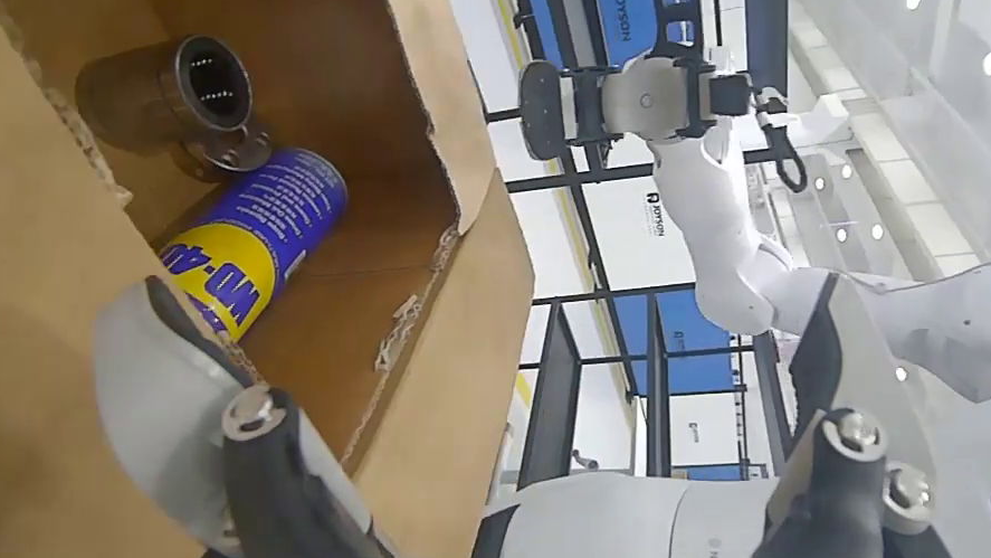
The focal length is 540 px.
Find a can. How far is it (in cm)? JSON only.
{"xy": [236, 258], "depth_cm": 28.4}
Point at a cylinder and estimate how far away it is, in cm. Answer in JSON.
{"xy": [146, 98], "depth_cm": 25.9}
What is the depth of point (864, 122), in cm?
556.7
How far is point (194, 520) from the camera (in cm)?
7.5
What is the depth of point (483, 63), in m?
2.83
